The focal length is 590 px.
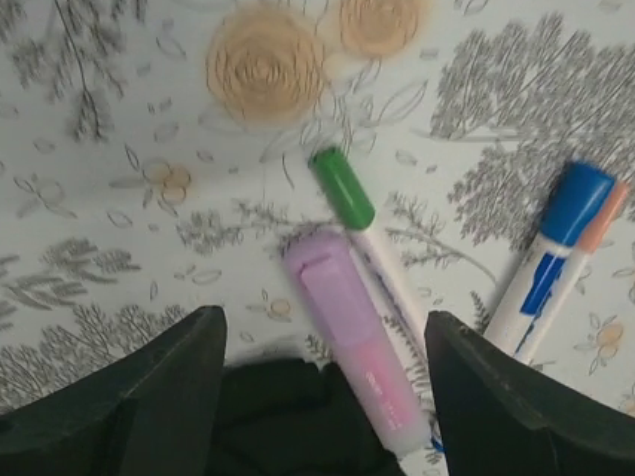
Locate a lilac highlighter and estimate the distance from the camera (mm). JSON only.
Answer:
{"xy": [356, 353], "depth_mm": 232}

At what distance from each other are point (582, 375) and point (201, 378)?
0.719 ft

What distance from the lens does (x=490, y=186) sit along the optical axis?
22.5 centimetres

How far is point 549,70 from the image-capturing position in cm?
20.9

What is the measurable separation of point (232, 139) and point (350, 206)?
1.87 inches

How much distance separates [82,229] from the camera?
0.687 feet

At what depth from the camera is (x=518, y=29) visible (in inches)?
7.90

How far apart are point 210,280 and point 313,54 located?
0.092 m

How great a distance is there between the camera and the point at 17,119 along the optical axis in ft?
0.624

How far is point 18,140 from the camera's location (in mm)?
193

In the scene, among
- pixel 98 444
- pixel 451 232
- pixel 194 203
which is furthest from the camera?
pixel 451 232

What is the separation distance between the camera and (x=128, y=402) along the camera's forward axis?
3.37 inches

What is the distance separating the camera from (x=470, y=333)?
0.122 metres

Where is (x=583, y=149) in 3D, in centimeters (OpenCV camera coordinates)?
(10.4, -3.4, 22.4)

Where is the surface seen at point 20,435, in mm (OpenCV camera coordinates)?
(-36, 24, 70)

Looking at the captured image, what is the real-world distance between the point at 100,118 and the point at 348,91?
83mm

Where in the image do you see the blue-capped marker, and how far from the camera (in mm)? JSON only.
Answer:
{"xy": [561, 238], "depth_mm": 225}

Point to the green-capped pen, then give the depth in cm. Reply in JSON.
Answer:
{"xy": [347, 191], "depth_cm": 20.9}

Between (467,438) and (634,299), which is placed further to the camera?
(634,299)

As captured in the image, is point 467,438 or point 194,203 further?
point 194,203
